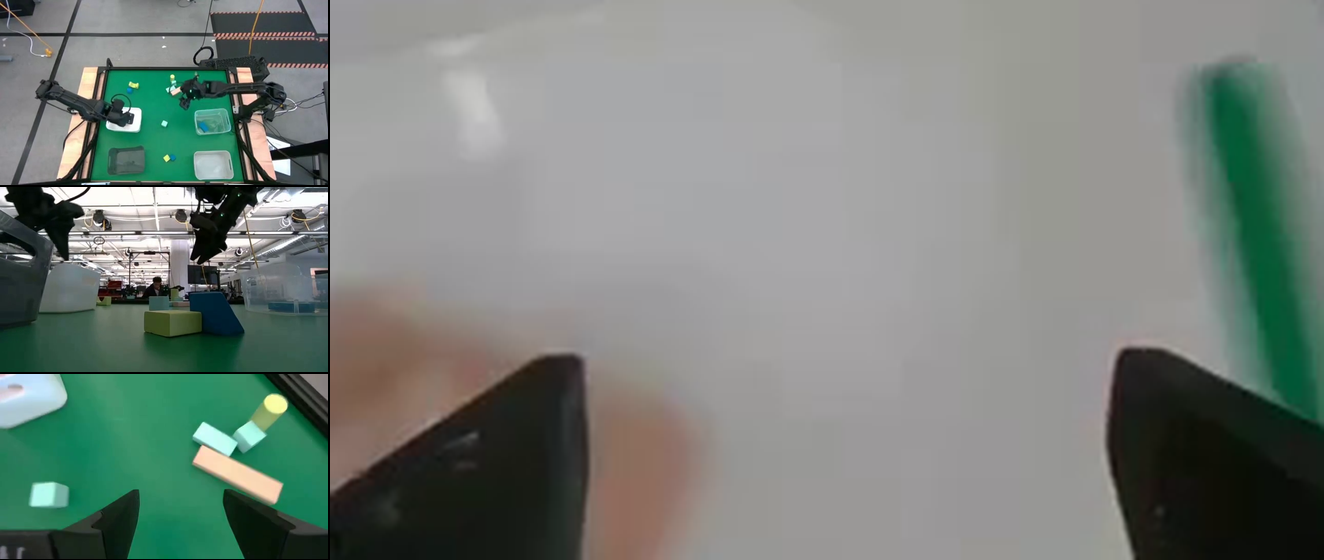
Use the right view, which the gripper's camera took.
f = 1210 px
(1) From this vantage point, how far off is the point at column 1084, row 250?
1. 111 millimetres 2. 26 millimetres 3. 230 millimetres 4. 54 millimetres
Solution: 3. 230 millimetres
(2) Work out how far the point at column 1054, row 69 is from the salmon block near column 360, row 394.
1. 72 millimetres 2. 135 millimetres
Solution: 2. 135 millimetres
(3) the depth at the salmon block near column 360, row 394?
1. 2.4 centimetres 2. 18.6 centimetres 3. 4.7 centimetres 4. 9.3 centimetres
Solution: 2. 18.6 centimetres
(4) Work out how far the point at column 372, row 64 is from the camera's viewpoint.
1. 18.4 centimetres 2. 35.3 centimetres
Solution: 1. 18.4 centimetres
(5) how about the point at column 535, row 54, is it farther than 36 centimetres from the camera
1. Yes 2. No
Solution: 2. No
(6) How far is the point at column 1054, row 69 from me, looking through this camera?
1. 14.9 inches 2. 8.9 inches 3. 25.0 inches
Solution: 2. 8.9 inches
